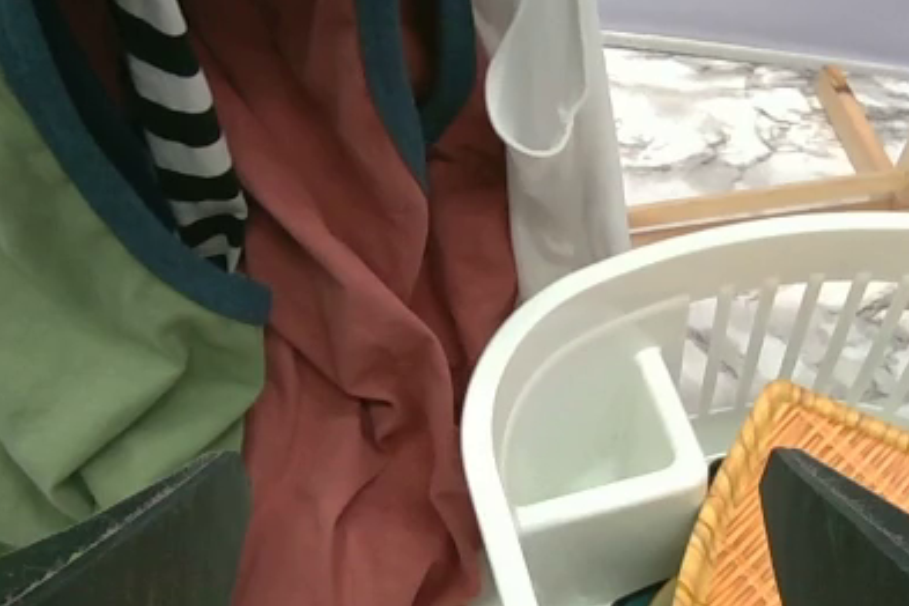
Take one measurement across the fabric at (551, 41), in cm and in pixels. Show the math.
True size ≈ 4.0 cm
Opposite edges: (491, 50), (599, 35)
Size in the image = √((599 − 491)² + (50 − 35)²) = 109 px
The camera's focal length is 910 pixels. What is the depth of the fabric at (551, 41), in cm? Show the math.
Distance = focal length × true size ÷ size in the image = 910 × 4.0 ÷ 109 = 33.4 cm
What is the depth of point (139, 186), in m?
0.341
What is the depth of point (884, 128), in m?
0.685
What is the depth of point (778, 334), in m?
0.499
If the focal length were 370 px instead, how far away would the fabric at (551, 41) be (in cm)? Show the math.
Distance = focal length × true size ÷ size in the image = 370 × 4.0 ÷ 109 = 13.6 cm
